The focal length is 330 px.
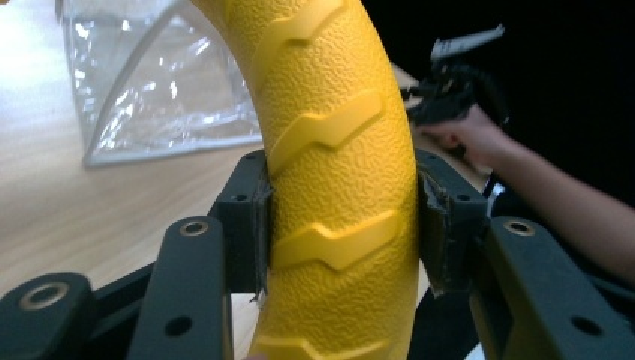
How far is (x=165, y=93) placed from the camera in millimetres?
371

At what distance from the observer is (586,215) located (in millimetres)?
440

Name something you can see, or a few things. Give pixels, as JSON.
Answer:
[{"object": "yellow ring", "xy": [337, 150]}, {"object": "clear bag", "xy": [150, 83]}]

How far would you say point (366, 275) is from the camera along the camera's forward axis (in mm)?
79

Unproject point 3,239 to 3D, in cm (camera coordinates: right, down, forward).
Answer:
(-21.4, 4.0, 22.1)

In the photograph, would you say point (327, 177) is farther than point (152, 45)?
No

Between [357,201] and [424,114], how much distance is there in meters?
0.40

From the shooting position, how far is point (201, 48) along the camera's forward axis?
1.494 ft

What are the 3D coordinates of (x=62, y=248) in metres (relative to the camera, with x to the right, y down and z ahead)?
(-0.182, 0.048, 0.230)

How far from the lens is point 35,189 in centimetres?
24.9

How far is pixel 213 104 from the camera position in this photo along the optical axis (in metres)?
0.39

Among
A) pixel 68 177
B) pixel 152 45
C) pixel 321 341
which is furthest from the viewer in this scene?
pixel 152 45

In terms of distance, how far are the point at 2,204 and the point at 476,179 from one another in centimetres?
54.5

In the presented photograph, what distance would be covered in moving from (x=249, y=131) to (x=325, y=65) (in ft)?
1.03

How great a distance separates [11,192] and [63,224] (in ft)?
0.15

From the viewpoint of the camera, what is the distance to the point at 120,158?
29.5cm

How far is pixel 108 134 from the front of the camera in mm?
307

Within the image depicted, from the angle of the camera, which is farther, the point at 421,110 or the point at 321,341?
the point at 421,110
